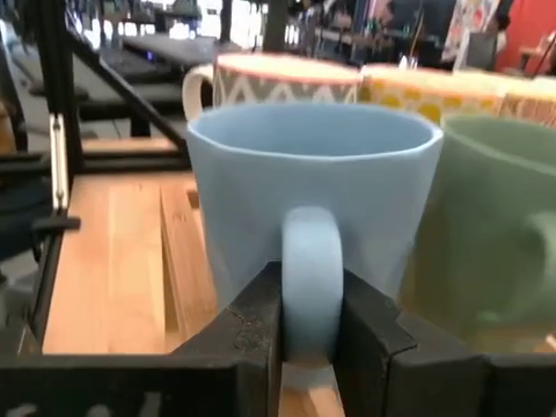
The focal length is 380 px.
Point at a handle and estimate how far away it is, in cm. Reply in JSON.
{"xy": [313, 249], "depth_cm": 8.9}
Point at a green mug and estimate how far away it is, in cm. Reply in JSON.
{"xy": [532, 224], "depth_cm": 12.8}
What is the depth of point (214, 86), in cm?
20.9
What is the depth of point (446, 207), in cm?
15.3
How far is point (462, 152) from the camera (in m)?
0.142
